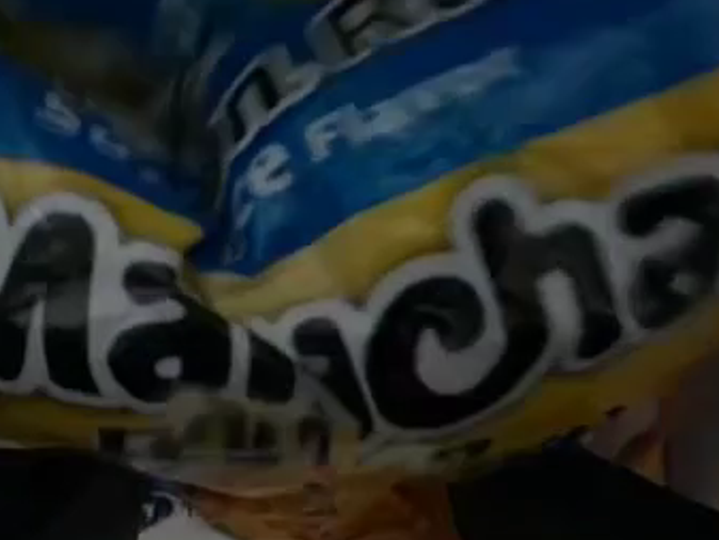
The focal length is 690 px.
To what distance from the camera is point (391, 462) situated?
6.8 centimetres

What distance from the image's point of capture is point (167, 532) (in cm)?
12.4

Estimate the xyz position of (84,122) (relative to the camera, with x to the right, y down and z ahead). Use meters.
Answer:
(-0.025, -0.013, 0.060)

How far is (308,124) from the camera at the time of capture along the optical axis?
65 mm

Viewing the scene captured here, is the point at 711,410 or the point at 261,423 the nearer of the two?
the point at 261,423

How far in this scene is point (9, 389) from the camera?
0.058 meters

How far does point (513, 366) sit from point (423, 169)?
0.061 feet

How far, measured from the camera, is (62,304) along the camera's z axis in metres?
0.055

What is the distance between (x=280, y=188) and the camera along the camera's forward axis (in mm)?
63

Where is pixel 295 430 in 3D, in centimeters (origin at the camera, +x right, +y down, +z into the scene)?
(-0.6, 1.5, 6.2)

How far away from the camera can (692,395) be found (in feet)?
0.424

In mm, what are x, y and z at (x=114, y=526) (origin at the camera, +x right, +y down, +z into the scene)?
(-31, 32, 81)

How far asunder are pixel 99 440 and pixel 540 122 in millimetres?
48

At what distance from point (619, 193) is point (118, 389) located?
0.044 meters

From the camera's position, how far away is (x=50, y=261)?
0.055 m

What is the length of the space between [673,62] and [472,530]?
64 millimetres

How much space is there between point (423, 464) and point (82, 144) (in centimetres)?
4.5

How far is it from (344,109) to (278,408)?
2.8 centimetres

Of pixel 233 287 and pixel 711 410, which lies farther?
pixel 711 410

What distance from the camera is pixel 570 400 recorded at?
6.8 cm
